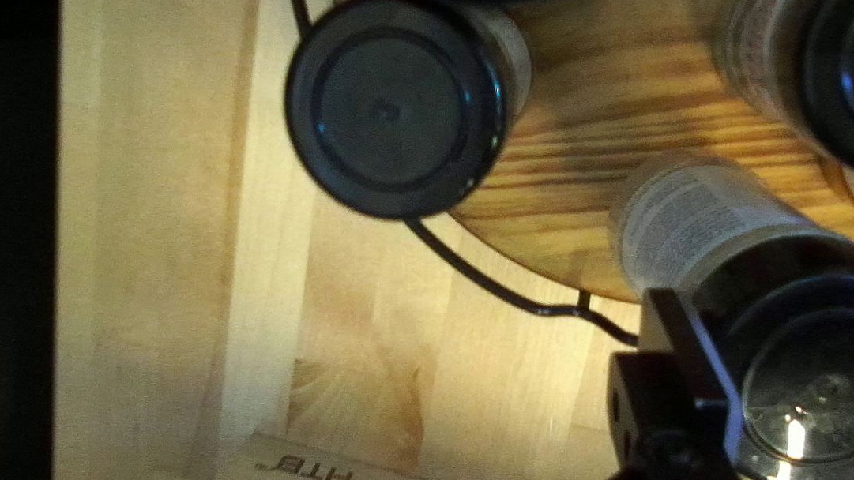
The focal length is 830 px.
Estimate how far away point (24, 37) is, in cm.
50.1
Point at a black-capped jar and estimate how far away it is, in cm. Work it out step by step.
Position in the image: (410, 72)
Edges: (286, 85), (508, 127)
Size in pixels = √((508 - 286)² + (127 - 85)²) = 226 px
Actual size ≈ 4.4 cm
Depth = focal length × actual size / size in pixels = 830 × 4.4 / 226 = 16.2 cm
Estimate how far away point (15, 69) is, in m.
0.503
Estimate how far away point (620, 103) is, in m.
0.259
